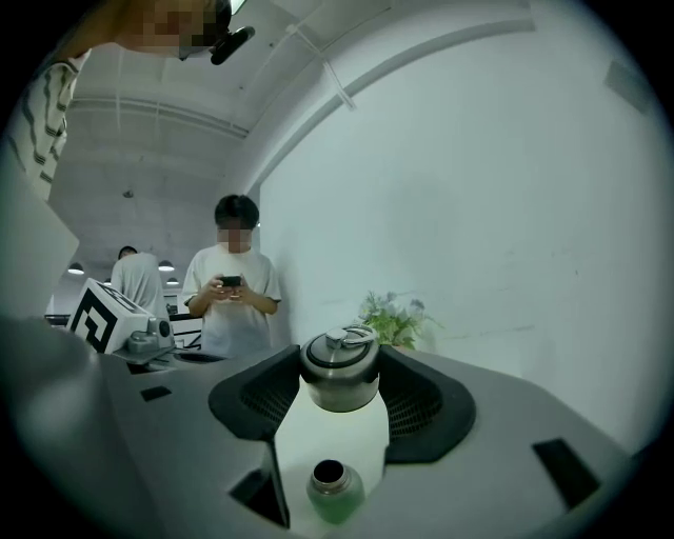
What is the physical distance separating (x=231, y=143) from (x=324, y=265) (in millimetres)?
2842

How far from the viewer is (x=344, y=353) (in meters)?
0.097

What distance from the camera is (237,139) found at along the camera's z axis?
1.708 m

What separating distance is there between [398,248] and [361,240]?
15.0 centimetres

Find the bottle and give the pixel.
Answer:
(331,493)

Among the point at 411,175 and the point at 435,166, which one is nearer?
the point at 435,166

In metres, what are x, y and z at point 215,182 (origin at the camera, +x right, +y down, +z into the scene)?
(-2.508, -1.777, 2.530)

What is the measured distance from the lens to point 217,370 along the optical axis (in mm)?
57

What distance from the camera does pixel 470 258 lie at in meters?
0.366

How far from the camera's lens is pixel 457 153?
0.364 meters

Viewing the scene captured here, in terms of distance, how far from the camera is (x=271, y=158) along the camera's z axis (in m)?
1.038

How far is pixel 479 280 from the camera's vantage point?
1.144ft

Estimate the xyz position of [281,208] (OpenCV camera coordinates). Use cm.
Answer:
(-37.8, -40.6, 99.4)

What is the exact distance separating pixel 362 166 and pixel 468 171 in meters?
0.397

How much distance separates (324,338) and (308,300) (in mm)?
712

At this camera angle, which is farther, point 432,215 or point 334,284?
point 334,284

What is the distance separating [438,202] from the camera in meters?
0.418

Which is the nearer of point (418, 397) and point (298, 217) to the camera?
point (418, 397)
